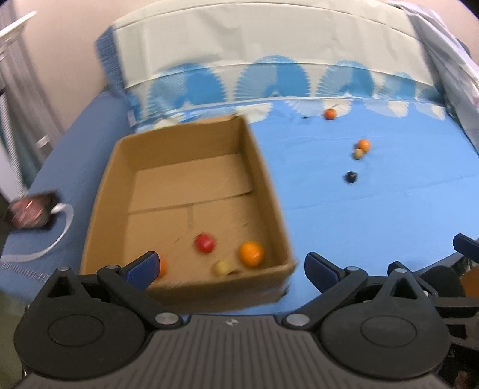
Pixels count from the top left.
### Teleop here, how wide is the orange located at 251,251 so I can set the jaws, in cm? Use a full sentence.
The width across the orange located at 251,251 works out to 3.8 cm.

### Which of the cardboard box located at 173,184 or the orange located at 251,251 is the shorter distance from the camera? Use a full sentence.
In the comparison between the cardboard box located at 173,184 and the orange located at 251,251, the closer to the camera is the orange.

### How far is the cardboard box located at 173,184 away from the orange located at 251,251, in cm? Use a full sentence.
The Euclidean distance from the cardboard box located at 173,184 to the orange located at 251,251 measures 24.5 cm.

